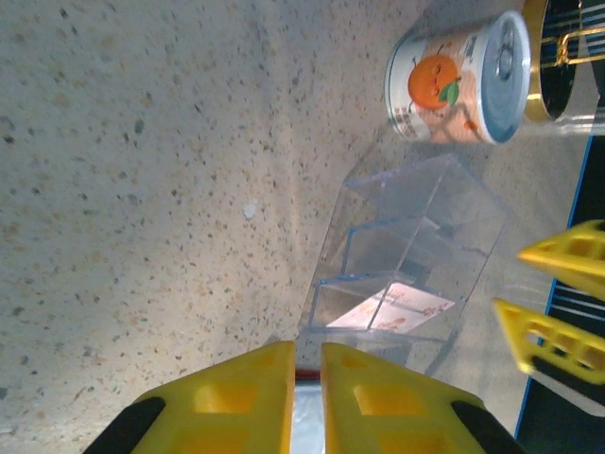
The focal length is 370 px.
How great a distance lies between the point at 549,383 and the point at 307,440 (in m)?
0.138

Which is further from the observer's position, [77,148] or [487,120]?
[487,120]

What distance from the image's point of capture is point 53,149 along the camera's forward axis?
125 millimetres

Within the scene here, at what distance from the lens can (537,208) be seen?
50.6 centimetres

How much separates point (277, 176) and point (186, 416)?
0.476ft

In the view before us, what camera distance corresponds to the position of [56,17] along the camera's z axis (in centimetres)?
12.0

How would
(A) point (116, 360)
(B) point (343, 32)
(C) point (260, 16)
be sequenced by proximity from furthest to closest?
(B) point (343, 32)
(C) point (260, 16)
(A) point (116, 360)

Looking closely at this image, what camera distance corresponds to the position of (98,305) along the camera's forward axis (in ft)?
0.466

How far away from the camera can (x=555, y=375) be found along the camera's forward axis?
0.159m

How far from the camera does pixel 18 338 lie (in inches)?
4.96

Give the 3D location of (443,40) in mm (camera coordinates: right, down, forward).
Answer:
(84, -111, 217)

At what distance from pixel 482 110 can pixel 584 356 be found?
131mm

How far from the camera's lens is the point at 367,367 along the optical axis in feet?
0.245

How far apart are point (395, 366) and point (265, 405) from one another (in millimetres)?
29

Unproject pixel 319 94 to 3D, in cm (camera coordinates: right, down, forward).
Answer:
(1.0, -7.3, 20.3)

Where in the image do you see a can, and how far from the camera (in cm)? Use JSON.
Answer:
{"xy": [458, 80], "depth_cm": 20.4}

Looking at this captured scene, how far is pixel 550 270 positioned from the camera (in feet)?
0.633

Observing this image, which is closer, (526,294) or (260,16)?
(260,16)
